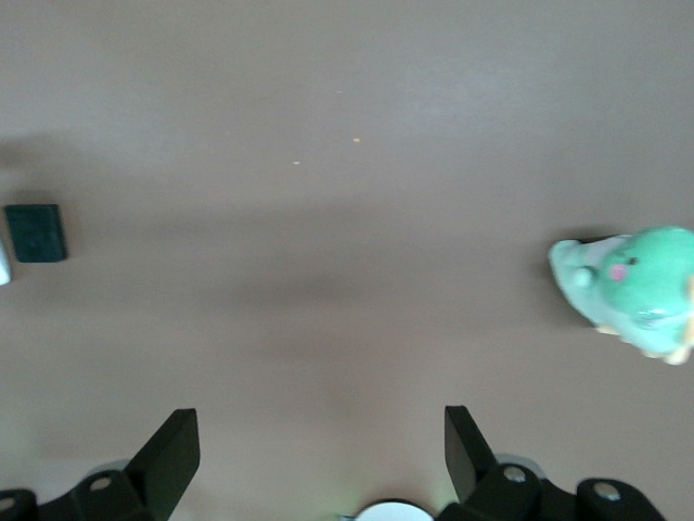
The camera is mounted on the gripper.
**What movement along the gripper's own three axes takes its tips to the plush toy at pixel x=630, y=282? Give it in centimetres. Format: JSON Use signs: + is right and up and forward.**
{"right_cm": 27.8, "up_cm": 1.4, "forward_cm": 22.9}

